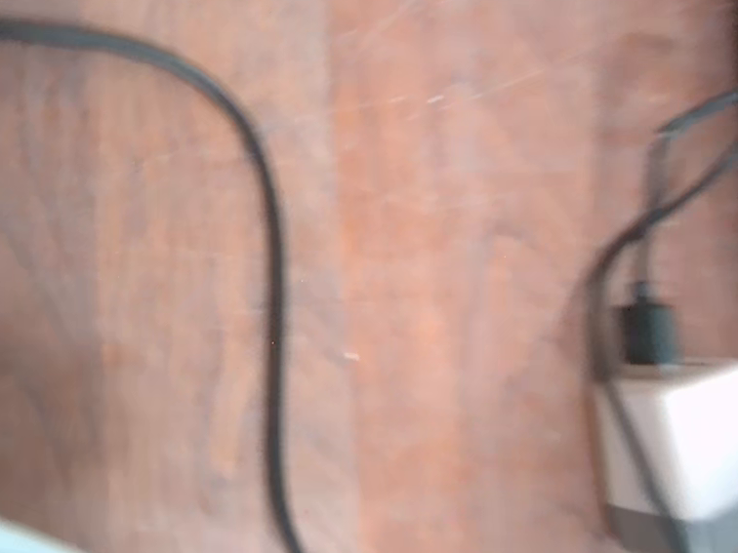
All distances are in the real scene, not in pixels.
Between pixel column 18, row 284 and pixel column 583, row 346, the distance is one hundred fifty-five millimetres.
The camera's distance to pixel column 645, row 64 is greater than its distance to pixel column 475, row 294 by fifty millimetres.
Measured from the camera, pixel column 583, row 346 is two hundred three millimetres away.
